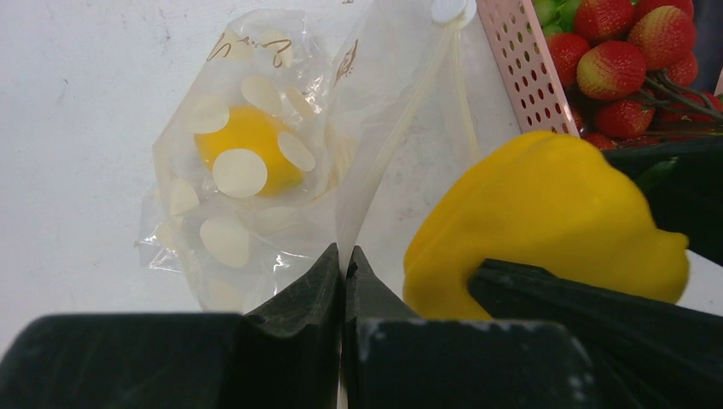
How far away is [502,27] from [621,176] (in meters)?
0.226

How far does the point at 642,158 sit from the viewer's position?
0.122 metres

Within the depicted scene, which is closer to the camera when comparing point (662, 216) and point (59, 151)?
point (662, 216)

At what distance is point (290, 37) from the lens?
317 millimetres

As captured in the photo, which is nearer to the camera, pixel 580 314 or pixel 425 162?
pixel 580 314

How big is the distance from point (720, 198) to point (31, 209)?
449 mm

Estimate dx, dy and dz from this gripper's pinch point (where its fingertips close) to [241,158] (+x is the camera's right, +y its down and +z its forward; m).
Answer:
(-0.059, -0.044, 0.052)

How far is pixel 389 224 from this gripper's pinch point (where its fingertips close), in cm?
18.1

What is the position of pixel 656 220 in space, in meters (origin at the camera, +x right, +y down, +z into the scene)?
(0.107, 0.004, 0.132)

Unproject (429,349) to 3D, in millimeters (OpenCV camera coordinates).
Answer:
(6, 12, 31)

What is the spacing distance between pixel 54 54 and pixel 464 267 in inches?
15.24

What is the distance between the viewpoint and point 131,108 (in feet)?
1.046

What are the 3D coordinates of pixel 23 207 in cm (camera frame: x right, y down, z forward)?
(-29.4, -0.2, 31.9)

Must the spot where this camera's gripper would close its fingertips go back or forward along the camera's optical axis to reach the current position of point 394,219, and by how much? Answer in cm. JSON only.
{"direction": "forward", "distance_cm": 17.8}

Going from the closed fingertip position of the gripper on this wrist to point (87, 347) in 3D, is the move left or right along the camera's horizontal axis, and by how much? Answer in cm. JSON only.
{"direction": "left", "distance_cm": 1.8}

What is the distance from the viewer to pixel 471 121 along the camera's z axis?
0.326m

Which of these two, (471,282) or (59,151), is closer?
(471,282)

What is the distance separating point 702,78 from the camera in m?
0.286

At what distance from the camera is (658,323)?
0.235 ft

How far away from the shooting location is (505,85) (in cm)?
32.6

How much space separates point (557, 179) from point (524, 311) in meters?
0.041

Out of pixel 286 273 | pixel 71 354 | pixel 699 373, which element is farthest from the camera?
pixel 286 273

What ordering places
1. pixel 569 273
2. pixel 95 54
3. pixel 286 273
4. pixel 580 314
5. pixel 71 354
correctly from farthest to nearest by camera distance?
pixel 95 54, pixel 286 273, pixel 569 273, pixel 580 314, pixel 71 354

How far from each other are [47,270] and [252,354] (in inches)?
15.24

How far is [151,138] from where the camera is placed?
0.322 m

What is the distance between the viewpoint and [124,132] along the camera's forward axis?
31.9 cm

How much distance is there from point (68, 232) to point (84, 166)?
6.0 cm
